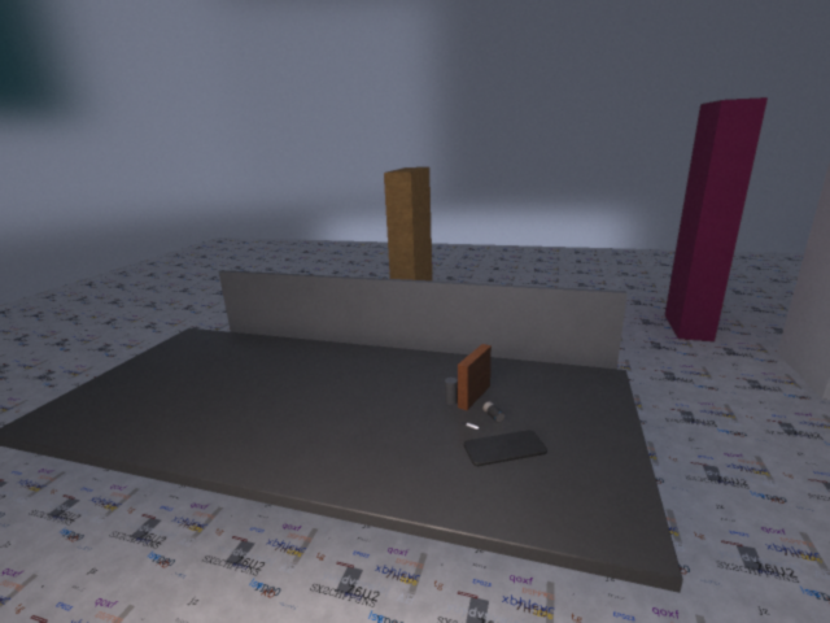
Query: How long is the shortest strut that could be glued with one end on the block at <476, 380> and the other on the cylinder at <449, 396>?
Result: 0.4 in
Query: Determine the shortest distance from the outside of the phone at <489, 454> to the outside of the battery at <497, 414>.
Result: 1.8 in
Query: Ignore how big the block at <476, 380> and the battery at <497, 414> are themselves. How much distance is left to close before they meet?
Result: 1.4 in
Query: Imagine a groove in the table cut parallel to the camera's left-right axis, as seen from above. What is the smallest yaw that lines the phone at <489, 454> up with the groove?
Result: 12 deg
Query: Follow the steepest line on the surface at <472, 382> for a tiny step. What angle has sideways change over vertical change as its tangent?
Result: 0 deg
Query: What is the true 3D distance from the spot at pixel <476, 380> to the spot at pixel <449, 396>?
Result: 2.9 in
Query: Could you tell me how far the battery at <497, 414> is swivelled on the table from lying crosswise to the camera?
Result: 65 deg
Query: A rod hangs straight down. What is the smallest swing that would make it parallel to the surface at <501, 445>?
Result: 90 deg
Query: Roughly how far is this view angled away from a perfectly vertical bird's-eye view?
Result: 69 deg
